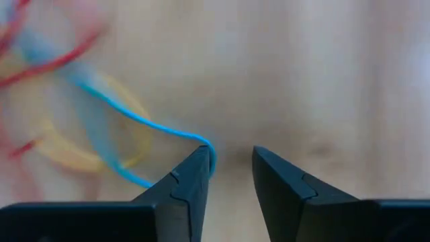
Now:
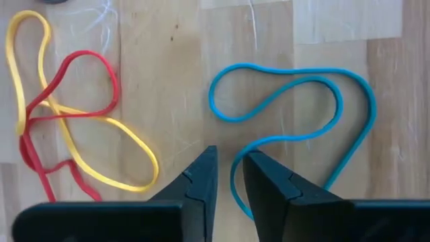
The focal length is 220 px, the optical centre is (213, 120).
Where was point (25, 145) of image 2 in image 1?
out of view
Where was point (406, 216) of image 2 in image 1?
on the gripper
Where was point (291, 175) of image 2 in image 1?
on the gripper
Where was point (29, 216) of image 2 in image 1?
on the gripper
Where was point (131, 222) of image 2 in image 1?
on the gripper
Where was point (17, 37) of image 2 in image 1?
out of view
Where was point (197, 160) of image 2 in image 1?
on the gripper
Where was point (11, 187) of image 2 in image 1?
out of view
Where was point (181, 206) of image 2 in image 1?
on the gripper
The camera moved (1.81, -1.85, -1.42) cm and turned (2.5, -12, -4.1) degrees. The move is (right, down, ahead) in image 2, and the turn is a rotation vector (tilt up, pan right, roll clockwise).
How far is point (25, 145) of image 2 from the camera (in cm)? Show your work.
Same point in image 1: out of view, so can't triangulate
Estimated depth ≈ 12.8 cm
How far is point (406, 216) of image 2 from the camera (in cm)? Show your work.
Same point in image 1: it moves with the camera, so can't triangulate
Estimated depth ≈ 3.5 cm
